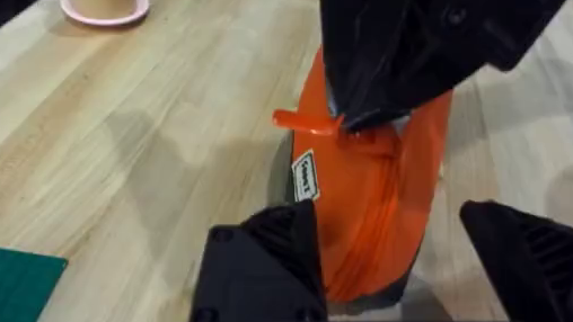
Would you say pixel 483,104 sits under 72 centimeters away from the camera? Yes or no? Yes
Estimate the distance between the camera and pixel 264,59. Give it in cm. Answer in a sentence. From the viewpoint of this photo, pixel 264,59 is 40 centimeters away.
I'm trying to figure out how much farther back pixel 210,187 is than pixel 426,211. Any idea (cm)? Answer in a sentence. How much farther pixel 210,187 is than pixel 426,211 from the camera: 6 centimeters.
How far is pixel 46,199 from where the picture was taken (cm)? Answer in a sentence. The scene depth at pixel 46,199 is 26 centimeters.
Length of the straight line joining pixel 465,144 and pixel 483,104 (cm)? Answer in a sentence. Measured in 3D, the distance from pixel 465,144 to pixel 483,104 is 7 centimeters.
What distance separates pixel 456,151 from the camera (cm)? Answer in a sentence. The camera sees pixel 456,151 at a depth of 35 centimeters.
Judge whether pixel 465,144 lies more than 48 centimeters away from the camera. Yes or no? No
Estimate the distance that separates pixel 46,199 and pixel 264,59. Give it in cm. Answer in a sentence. As the crow flies, pixel 46,199 to pixel 264,59 is 23 centimeters.
